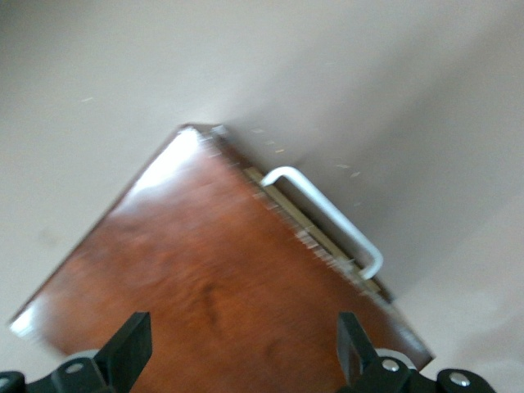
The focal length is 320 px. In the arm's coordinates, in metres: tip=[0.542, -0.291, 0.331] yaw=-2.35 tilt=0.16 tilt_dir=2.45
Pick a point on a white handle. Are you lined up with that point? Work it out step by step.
White handle: pixel (368, 254)
Where the gripper would land: (251, 232)
Error right in the picture ≈ 0.185 m
Error up in the picture ≈ -0.116 m
Picture right, in the arm's axes = (cos(yaw), sin(yaw)) = (cos(-2.35), sin(-2.35)) = (-0.703, -0.711)
Picture up, in the arm's axes = (-sin(yaw), cos(yaw)) = (0.711, -0.703)
Move = error right * picture right + error up * picture up = 0.185 * (-0.703, -0.711) + (-0.116) * (0.711, -0.703) = (-0.213, -0.050) m
New position = tip + move = (0.542, -0.291) + (-0.213, -0.050) = (0.329, -0.341) m
Length of the move = sqrt((-0.213)^2 + (-0.050)^2) = 0.219 m
Lined up (within 0.02 m)? 0.219 >= 0.02, so no
